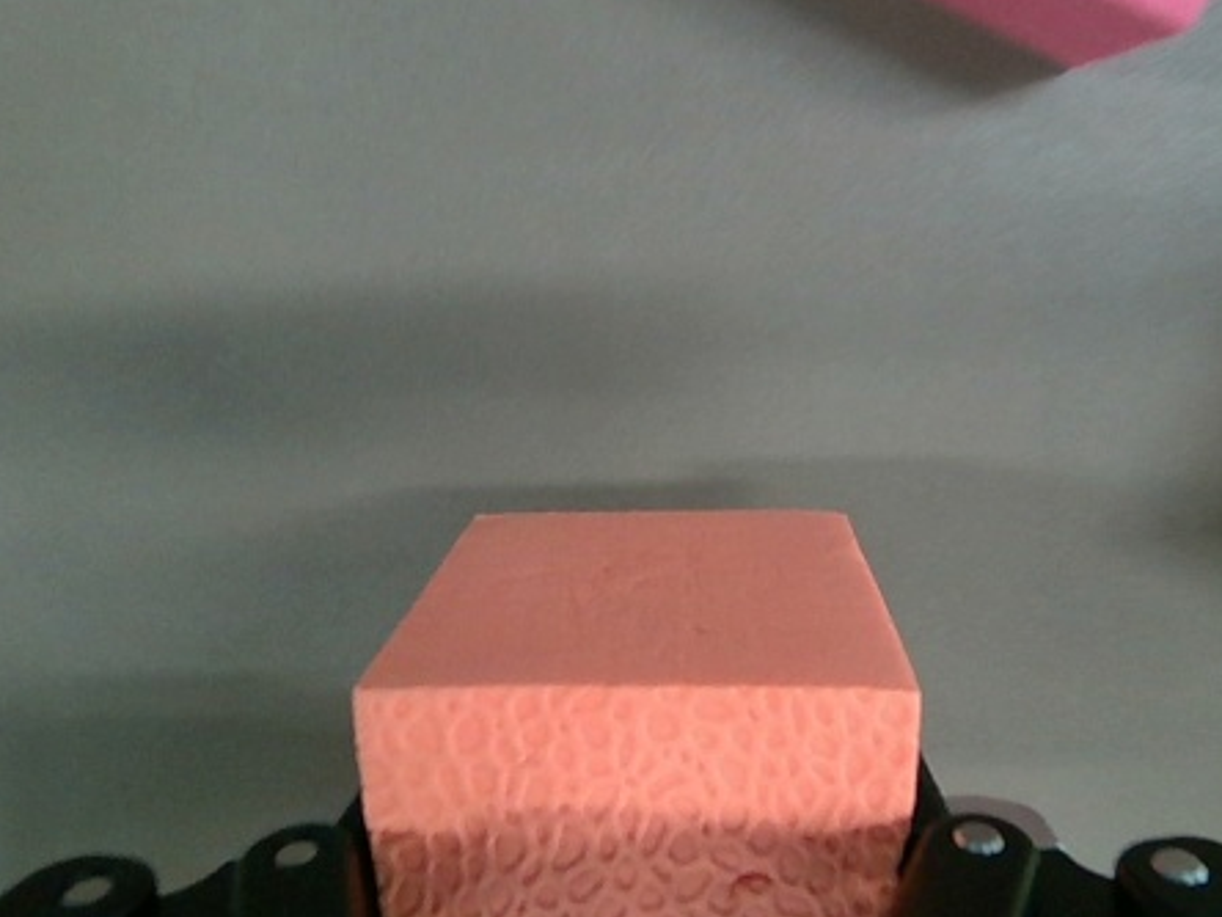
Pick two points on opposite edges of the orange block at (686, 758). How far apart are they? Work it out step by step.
Actual span ≈ 6.1 cm
Opposite edges: (359, 758), (917, 758)
Span in the image = 917 - 359 = 558 px
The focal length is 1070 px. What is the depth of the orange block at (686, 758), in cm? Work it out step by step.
Distance from the camera = focal length · actual span / span in the image = 1070 · 6.1 / 558 = 11.7 cm
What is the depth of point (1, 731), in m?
0.240
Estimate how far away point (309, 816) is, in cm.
24.1
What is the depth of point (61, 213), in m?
0.221
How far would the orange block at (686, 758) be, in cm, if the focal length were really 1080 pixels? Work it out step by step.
Distance from the camera = focal length · actual span / span in the image = 1080 · 6.1 / 558 = 11.8 cm
